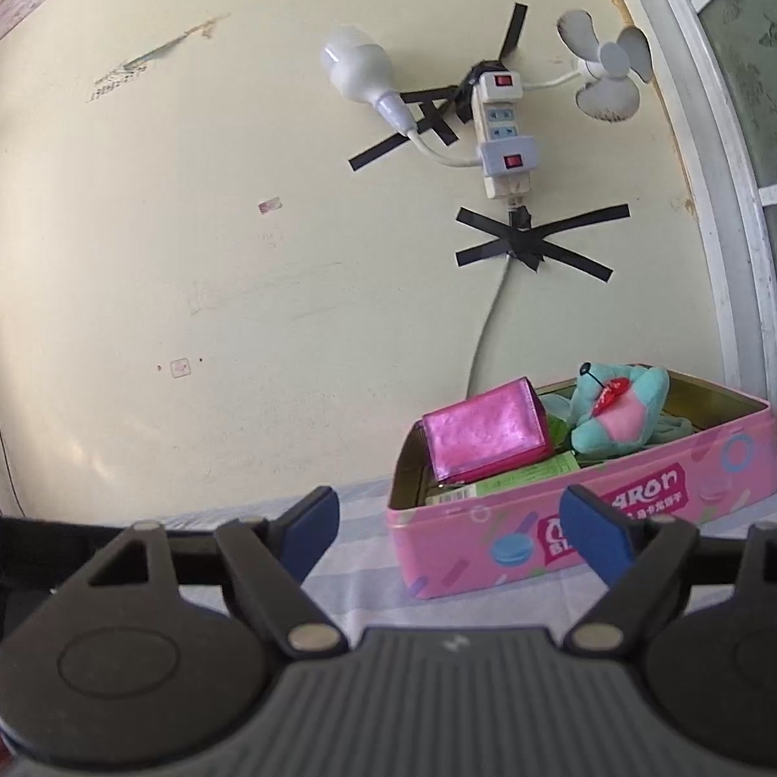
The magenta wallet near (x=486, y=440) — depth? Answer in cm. 38.7 centimeters
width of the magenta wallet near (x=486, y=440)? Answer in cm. 6.9 centimeters
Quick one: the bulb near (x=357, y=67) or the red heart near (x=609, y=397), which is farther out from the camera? the bulb
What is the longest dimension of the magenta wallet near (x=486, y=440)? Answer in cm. 10.2 centimeters
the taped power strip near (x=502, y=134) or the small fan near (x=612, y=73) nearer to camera the small fan
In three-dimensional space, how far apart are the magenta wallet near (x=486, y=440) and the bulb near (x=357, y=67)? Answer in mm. 442 millimeters
